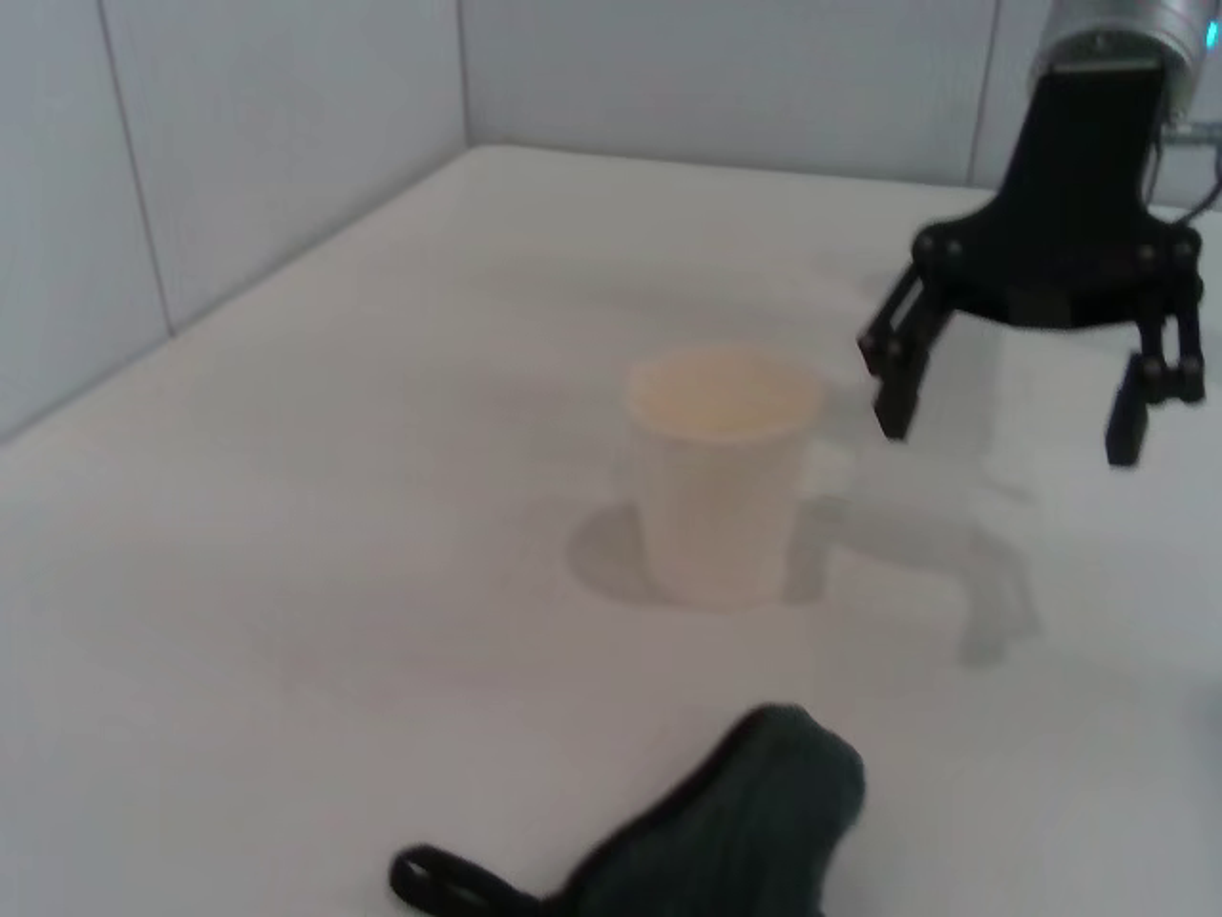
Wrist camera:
required jaw opening for the cup near column 726, row 480: 6.0 centimetres
the cup near column 726, row 480 end-to-end length: 9.8 centimetres
viewer distance to the rag near column 736, row 824: 31.9 centimetres
